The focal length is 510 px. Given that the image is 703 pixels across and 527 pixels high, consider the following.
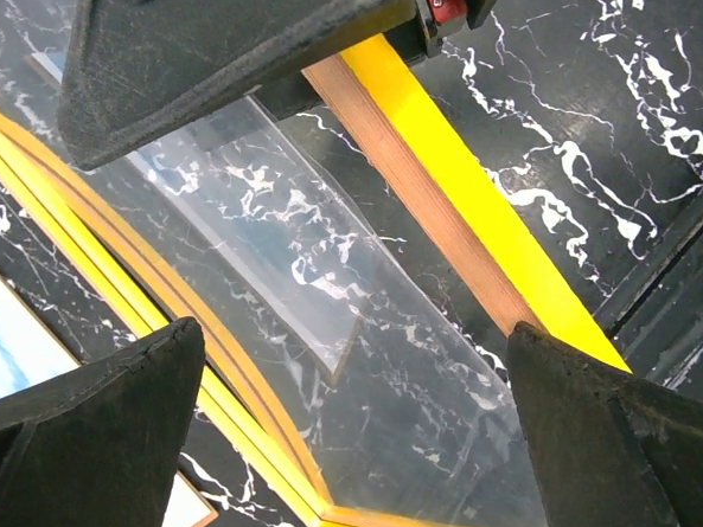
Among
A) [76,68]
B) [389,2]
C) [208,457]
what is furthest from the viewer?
[208,457]

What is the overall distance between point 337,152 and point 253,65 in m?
0.302

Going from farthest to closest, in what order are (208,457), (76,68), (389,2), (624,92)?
(208,457) → (624,92) → (76,68) → (389,2)

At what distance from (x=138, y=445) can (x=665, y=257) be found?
1.360 feet

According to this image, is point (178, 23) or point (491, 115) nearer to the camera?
point (178, 23)

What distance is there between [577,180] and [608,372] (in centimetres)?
32.6

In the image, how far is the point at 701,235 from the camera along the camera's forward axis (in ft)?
1.291

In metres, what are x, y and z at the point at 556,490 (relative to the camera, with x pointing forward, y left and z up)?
(0.110, -0.045, -0.050)

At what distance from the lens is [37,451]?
0.241 ft

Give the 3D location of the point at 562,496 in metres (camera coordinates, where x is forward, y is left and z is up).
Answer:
(0.107, -0.045, -0.050)

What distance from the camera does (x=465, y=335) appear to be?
40.8 cm

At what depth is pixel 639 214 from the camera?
1.285ft

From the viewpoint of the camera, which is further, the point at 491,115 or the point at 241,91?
the point at 491,115

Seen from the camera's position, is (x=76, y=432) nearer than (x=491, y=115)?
Yes

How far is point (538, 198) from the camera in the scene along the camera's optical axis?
0.391m

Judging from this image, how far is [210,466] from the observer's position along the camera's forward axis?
0.431 meters

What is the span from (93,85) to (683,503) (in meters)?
0.123

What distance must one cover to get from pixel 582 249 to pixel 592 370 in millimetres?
326

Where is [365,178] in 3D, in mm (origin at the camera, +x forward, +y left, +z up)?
(391, -11, 65)

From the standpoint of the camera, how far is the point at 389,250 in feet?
1.307

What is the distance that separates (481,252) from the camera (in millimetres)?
130

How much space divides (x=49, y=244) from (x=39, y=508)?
1.262ft

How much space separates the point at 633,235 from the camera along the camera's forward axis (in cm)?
39.4
